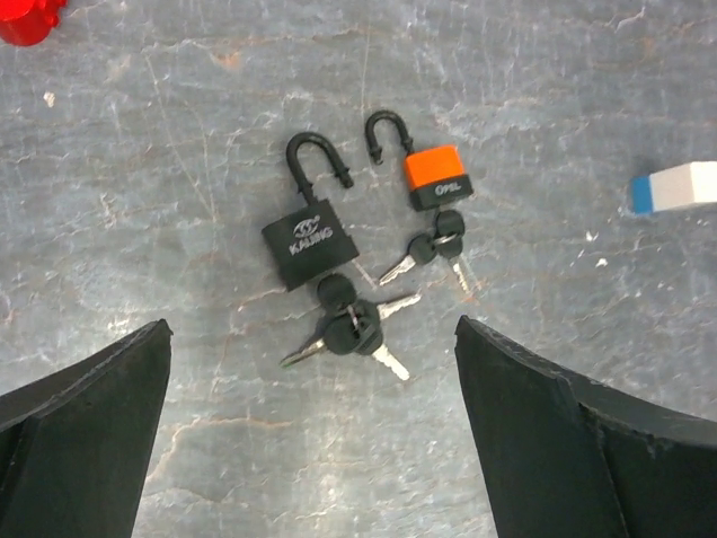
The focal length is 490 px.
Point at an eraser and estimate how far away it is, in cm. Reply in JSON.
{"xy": [687, 186], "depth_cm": 38.5}
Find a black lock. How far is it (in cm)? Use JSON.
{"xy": [308, 241], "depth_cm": 33.4}
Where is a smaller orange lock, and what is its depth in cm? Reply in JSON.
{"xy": [437, 179], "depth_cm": 36.5}
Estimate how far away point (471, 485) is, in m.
0.378
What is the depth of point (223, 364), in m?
0.342
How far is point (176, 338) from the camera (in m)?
0.335
